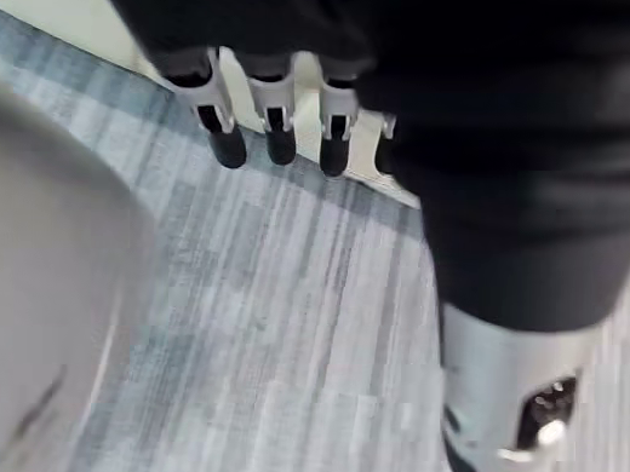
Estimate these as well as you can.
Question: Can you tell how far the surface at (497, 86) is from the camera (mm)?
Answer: About 37 millimeters

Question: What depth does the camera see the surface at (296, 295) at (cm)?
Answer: About 71 centimeters

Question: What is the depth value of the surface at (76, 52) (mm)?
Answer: About 605 millimeters

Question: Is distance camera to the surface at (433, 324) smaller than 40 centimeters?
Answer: No

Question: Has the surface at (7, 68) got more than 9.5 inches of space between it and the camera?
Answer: Yes

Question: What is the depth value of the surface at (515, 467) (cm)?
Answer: About 7 centimeters

